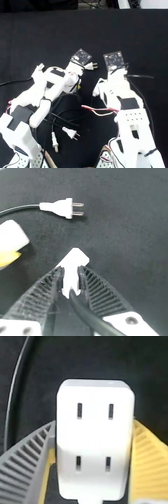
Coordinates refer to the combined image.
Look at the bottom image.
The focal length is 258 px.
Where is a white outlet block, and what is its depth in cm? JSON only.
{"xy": [95, 449], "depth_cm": 11.0}
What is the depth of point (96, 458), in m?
0.111
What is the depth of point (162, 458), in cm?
10.1
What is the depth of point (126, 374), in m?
0.129
